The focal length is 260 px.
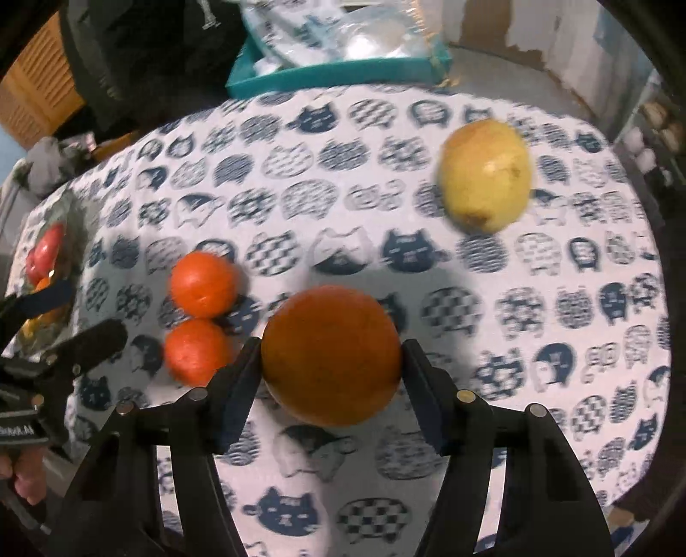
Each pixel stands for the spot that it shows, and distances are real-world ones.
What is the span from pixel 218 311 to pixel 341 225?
104 mm

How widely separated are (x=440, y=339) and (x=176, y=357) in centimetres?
16.2

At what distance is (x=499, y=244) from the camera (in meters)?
0.168

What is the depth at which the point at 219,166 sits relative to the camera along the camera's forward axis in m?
0.219

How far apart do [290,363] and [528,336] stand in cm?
15.7

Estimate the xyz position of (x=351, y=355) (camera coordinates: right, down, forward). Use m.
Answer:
(0.007, 0.029, 0.095)

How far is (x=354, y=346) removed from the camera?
0.317 ft

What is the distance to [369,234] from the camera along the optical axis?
0.185 meters

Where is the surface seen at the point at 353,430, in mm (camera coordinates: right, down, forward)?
(13, 90, 137)

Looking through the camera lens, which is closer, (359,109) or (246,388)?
(246,388)

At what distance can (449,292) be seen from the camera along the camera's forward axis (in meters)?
0.163

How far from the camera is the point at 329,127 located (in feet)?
0.689

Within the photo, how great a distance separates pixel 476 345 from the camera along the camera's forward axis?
147 mm

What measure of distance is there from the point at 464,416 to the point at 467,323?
0.102 m

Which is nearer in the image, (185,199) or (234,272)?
(234,272)

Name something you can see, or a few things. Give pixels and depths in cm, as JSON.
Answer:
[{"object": "yellow-green pear-like fruit", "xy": [486, 173], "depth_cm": 12.7}]

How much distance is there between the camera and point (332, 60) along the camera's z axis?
0.320 metres

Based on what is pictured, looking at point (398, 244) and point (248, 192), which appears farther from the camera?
point (248, 192)
